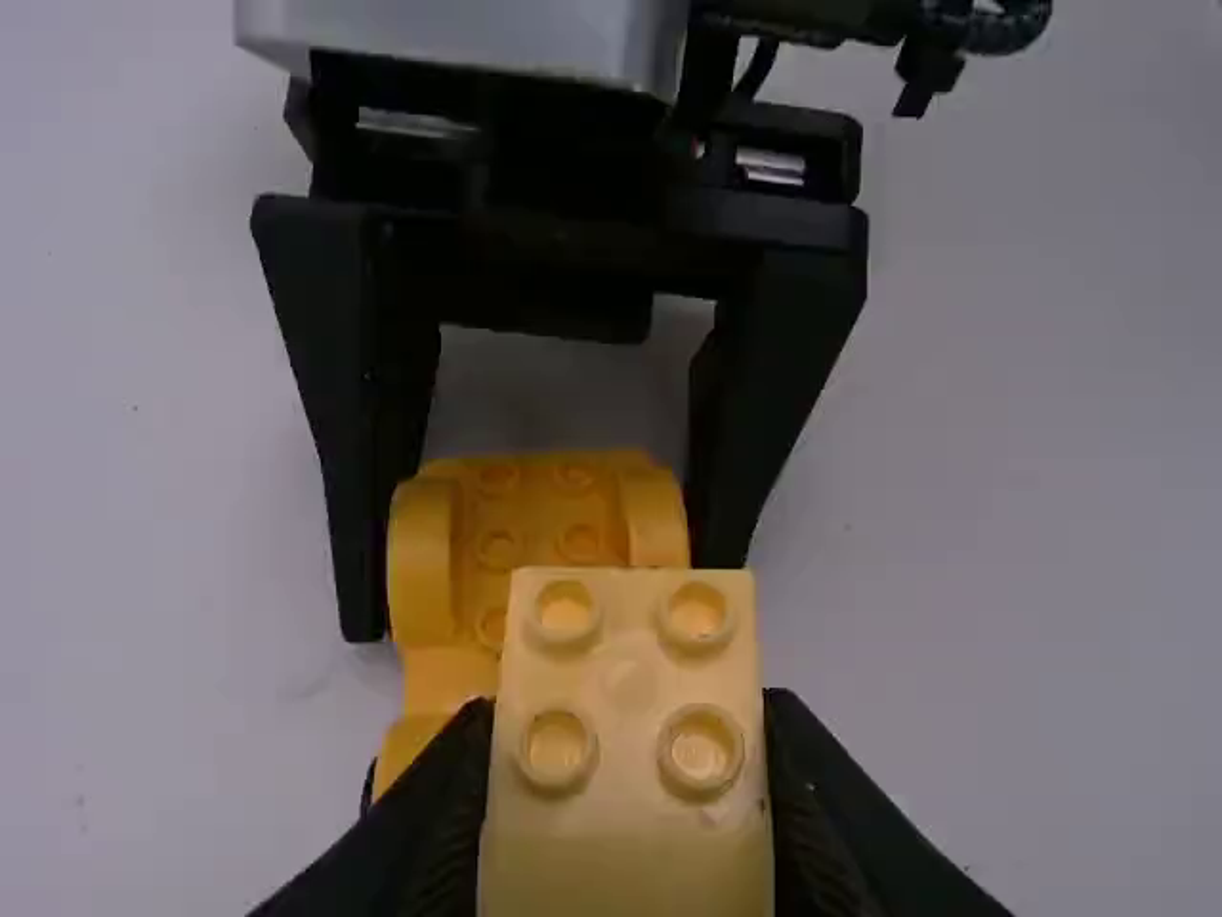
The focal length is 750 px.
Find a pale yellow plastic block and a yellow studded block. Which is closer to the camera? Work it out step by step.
Pale yellow plastic block: pixel (631, 768), depth ~ 8.3 cm
Yellow studded block: pixel (472, 520), depth ~ 14.3 cm
Comparison: 8.3 < 14.3
Answer: pale yellow plastic block
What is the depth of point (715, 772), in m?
0.08
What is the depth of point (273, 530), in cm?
16.7
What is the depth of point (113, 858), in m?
0.13
